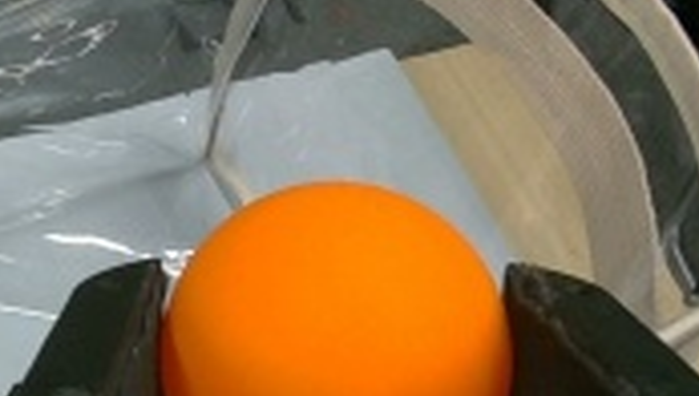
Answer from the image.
> From where this photo was taken, how far away is pixel (523,107)? Measure in m. Use a full sentence.
The depth of pixel (523,107) is 0.509 m.
> I want to know how far pixel (604,345) is from the camera. Measure in m. Use a full sentence.
The distance between the lens and pixel (604,345) is 0.082 m.
> Let me know the depth of the orange ball at (337,353). Measure in m. Use a full sentence.
The orange ball at (337,353) lies at roughly 0.084 m from the camera.
